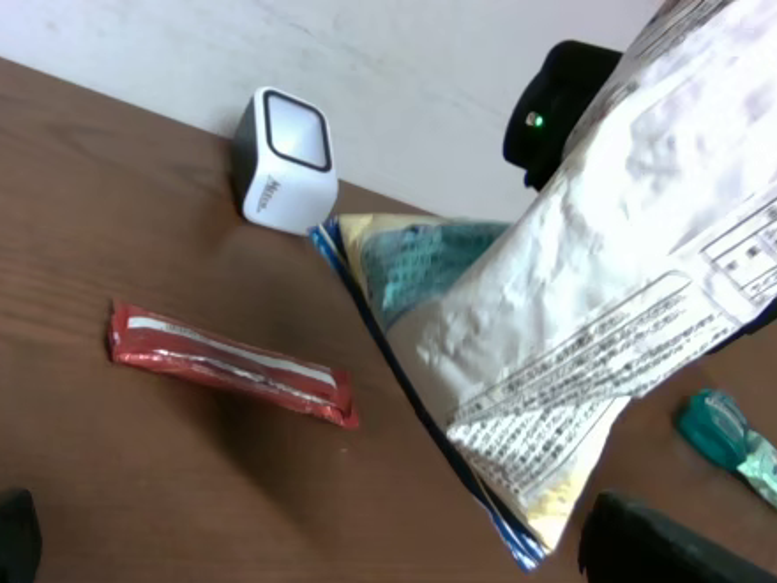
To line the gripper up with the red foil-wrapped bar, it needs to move 48 millimeters left.
